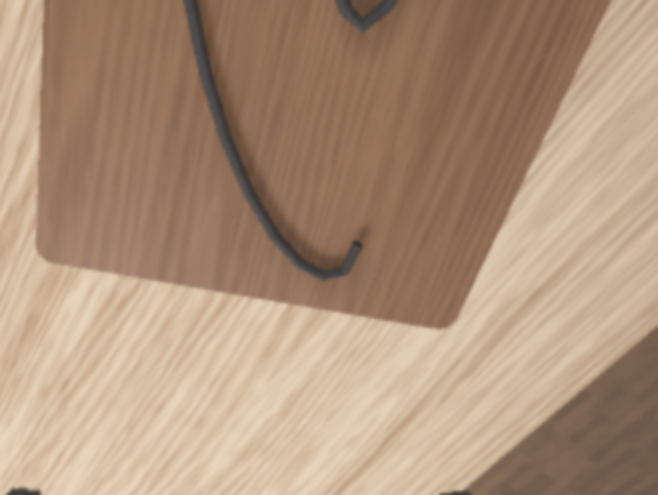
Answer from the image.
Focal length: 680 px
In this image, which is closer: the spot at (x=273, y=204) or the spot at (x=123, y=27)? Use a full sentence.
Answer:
Weighing the spot at (x=273, y=204) against the spot at (x=123, y=27) for camera distance, the nearer is the spot at (x=123, y=27).
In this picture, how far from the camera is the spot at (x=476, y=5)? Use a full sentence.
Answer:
Looking through the camera, the spot at (x=476, y=5) is about 29.6 centimetres away.
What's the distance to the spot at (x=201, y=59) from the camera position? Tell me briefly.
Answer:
The spot at (x=201, y=59) sits 28.7 centimetres from the camera.
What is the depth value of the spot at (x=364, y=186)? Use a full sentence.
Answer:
The camera is separated from the spot at (x=364, y=186) by 33.2 centimetres.
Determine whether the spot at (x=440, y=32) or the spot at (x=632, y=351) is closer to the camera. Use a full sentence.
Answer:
In the comparison between the spot at (x=440, y=32) and the spot at (x=632, y=351), the closer to the camera is the spot at (x=440, y=32).
